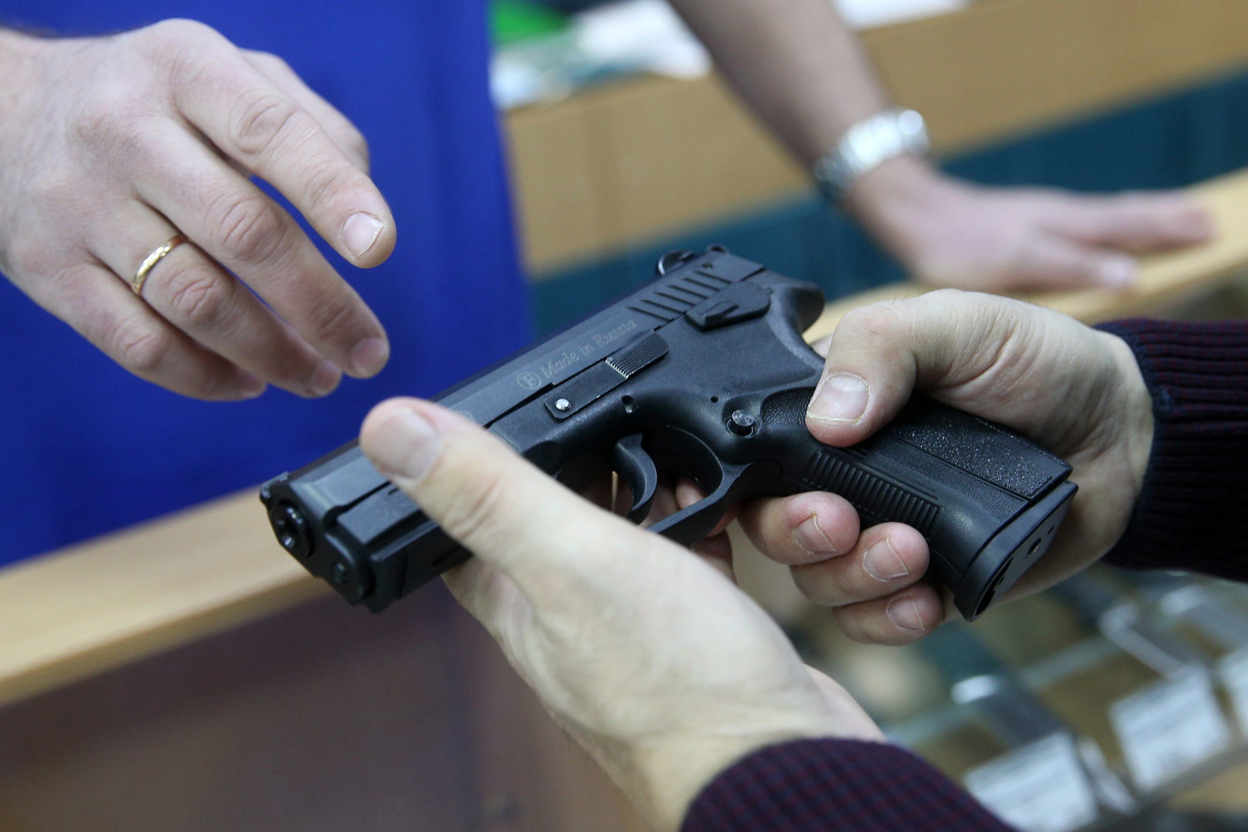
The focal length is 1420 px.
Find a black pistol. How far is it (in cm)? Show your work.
Pixel: (698, 423)
Endpoints: (261, 492), (1060, 460)
Apparent span = √((1060 - 261)² + (492 - 460)²) = 800 px
Actual span ≈ 20.7 cm
Depth = focal length · actual span / apparent span = 1420 · 20.7 / 800 = 36.7 cm
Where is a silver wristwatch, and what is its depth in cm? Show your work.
Pixel: (870, 148)
Endpoints: (818, 181), (921, 116)
Apparent span = √((921 - 818)² + (181 - 116)²) = 122 px
Actual span ≈ 5.1 cm
Depth = focal length · actual span / apparent span = 1420 · 5.1 / 122 = 59.4 cm
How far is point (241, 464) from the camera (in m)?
0.521
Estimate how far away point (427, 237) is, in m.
0.522
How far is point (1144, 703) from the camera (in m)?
0.521
